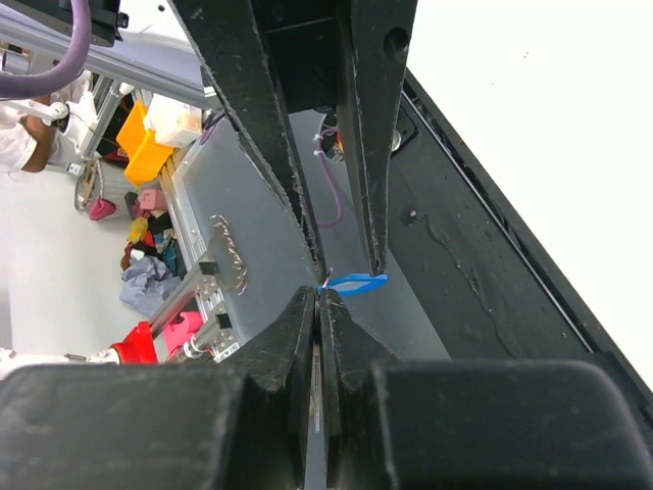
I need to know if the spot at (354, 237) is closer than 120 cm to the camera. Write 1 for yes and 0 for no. 1
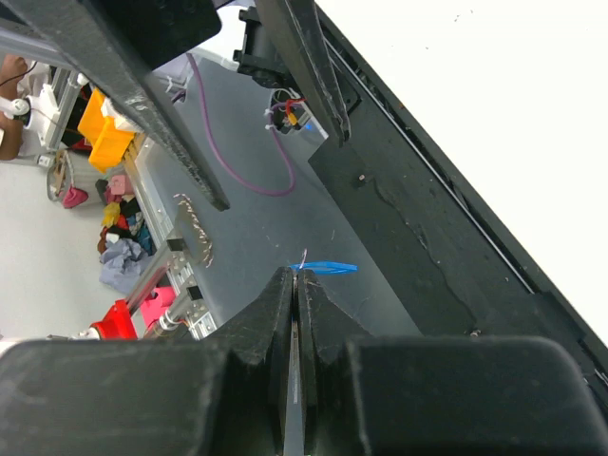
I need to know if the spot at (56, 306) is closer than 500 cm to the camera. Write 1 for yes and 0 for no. 1
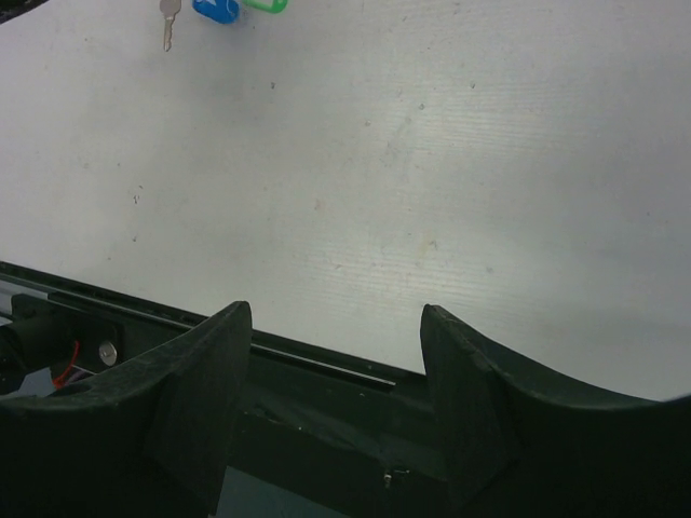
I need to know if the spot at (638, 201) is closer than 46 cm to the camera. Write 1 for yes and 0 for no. 1
